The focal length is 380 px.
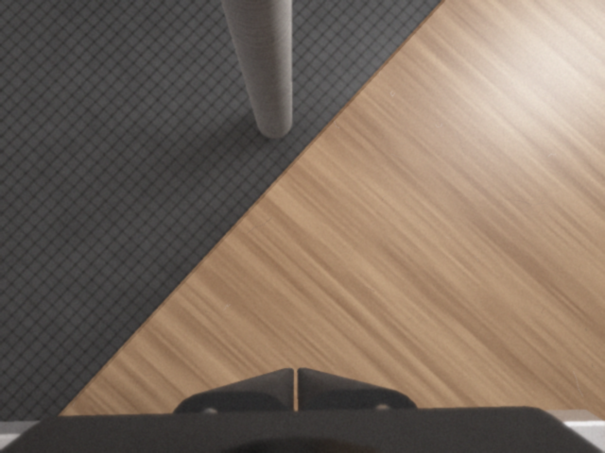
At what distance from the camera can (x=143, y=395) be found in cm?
21.9

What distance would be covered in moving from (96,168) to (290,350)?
932mm

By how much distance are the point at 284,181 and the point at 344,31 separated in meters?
0.923

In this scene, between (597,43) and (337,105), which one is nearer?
(597,43)

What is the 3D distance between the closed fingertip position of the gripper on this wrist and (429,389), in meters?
0.132

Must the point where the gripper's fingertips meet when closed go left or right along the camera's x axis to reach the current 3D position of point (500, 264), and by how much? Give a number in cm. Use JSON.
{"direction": "right", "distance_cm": 12.0}

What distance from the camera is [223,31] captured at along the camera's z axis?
99.5cm

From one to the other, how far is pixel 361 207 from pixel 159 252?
83.9 centimetres

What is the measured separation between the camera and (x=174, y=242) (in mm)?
966

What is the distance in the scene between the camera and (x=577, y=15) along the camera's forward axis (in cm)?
23.6

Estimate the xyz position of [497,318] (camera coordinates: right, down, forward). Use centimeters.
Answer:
(11.5, 5.4, 22.6)

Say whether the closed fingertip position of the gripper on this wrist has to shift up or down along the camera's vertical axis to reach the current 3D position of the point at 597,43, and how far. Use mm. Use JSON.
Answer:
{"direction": "up", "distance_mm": 161}

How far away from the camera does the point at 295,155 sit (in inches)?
38.76

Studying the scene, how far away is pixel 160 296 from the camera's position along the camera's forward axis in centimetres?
95.9

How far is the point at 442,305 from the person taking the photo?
22.6cm

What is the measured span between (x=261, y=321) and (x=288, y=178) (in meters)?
0.085

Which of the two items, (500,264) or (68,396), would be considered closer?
(500,264)

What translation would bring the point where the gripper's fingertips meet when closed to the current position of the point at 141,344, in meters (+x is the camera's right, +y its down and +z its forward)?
(-0.090, 0.020, 0.094)

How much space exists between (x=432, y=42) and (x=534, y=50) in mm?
63

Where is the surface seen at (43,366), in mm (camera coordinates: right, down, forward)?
(-635, 345, 943)

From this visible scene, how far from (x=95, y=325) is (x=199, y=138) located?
53.3 cm

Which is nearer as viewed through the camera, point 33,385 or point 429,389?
point 429,389

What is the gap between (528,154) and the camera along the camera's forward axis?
231mm

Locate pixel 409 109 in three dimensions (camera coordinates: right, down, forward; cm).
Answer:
(6.4, -7.0, 23.1)

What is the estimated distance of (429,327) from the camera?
0.225 metres
